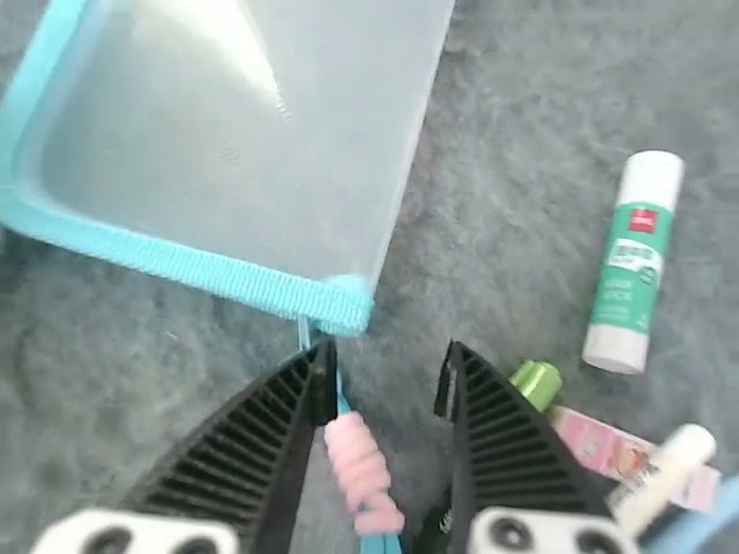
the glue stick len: 8.3 centimetres
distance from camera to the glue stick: 18.4 centimetres
